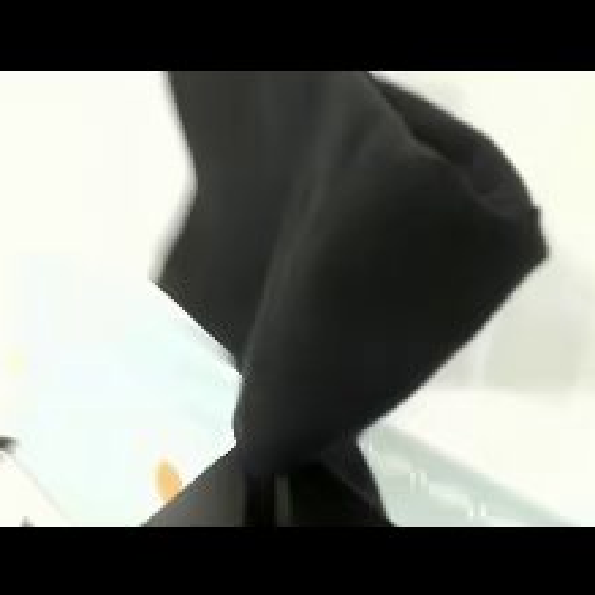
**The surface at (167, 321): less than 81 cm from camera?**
yes

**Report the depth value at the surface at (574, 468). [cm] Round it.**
28

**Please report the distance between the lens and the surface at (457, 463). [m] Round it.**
0.32

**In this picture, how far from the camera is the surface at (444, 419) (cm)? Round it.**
32

